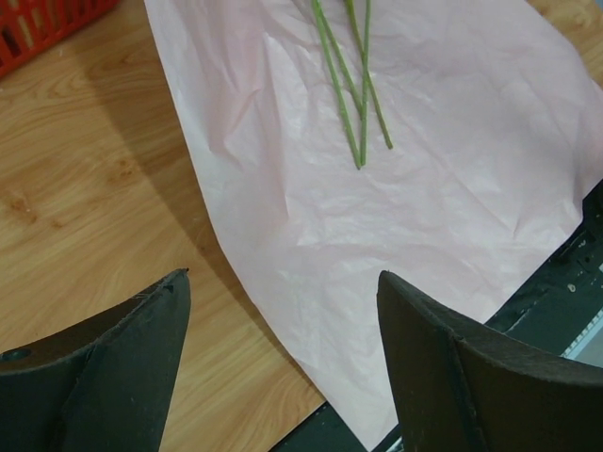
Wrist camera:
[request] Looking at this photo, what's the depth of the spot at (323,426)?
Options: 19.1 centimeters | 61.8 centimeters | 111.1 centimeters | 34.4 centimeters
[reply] 34.4 centimeters
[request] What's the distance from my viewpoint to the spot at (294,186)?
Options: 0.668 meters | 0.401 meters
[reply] 0.401 meters
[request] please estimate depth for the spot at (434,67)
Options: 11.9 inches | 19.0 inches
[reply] 19.0 inches
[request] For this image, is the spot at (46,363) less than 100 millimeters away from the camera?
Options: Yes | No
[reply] Yes
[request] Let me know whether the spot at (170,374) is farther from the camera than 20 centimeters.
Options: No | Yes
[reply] No
